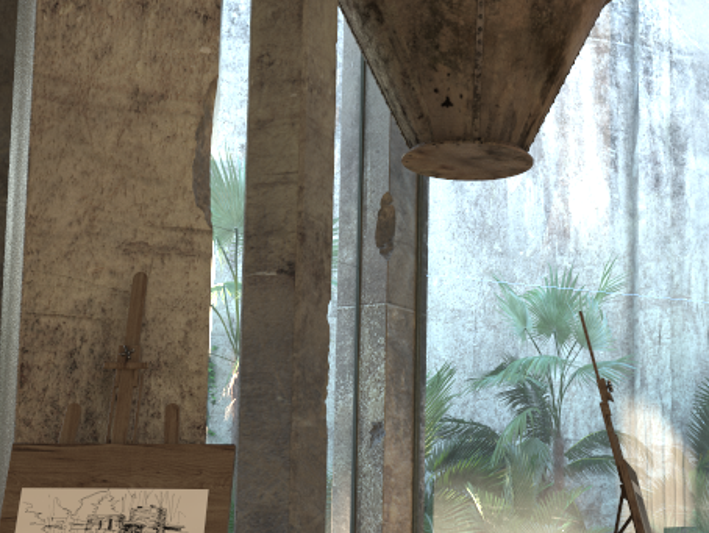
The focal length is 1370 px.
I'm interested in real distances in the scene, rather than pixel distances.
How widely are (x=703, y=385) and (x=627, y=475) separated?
50.4 meters

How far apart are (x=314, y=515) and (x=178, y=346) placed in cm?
188

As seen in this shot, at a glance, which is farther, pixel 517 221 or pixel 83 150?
pixel 517 221

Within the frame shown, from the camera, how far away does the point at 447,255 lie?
52.2 metres

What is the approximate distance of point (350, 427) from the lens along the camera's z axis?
134 ft

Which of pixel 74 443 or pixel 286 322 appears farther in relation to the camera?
pixel 286 322

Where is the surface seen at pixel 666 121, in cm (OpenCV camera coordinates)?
(1260, -588, 5531)

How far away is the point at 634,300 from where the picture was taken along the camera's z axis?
53.6m

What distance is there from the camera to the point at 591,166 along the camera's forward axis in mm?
53628

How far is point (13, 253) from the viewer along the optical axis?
5.24m

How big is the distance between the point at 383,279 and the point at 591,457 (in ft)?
135

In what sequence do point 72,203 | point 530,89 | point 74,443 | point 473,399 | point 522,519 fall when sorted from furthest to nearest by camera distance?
point 473,399, point 522,519, point 530,89, point 72,203, point 74,443

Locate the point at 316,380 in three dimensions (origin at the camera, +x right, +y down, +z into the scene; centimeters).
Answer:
(-18, 54, 654)

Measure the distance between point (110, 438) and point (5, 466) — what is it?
1.52 feet

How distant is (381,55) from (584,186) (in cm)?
4609

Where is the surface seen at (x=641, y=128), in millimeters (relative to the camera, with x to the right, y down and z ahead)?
(11494, -5516, 54914)

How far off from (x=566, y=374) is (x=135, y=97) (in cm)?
4467

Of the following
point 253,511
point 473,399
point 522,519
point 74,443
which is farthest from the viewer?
point 473,399

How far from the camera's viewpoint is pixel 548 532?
45.9 m

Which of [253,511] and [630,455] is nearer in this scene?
[253,511]

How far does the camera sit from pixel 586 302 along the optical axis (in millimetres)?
49460

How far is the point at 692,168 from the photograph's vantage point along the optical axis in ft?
182

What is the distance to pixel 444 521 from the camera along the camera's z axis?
47.5 metres
